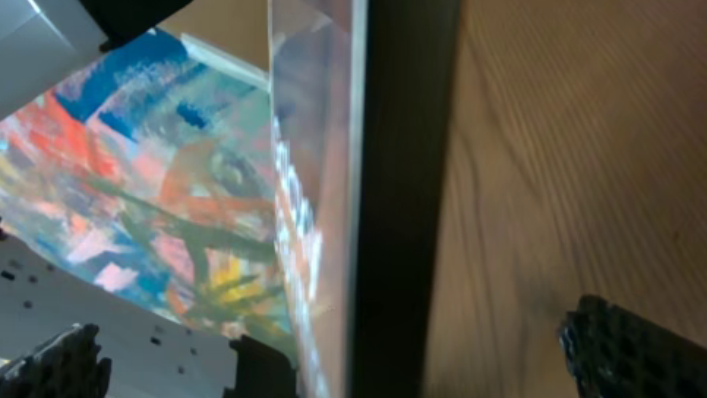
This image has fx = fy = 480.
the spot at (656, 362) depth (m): 0.073
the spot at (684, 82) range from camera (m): 0.312
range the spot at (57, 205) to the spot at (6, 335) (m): 0.927
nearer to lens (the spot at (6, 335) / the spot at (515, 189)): spot at (6, 335)
